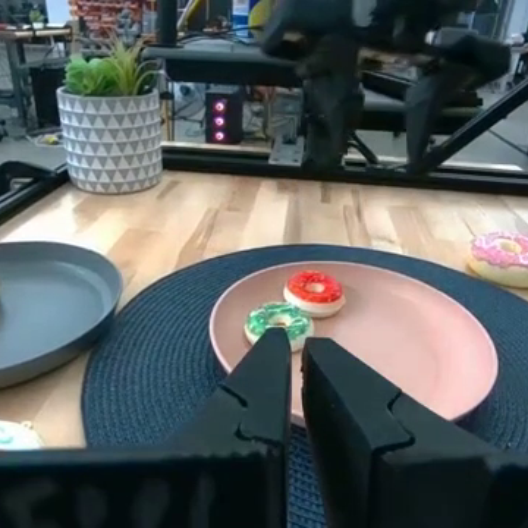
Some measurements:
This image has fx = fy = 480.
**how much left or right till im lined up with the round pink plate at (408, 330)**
Right by 0.108 metres

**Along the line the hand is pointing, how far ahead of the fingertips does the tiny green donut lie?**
0.233 metres

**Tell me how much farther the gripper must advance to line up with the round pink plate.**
0.240 metres

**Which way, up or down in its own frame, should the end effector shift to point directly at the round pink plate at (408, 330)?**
Down

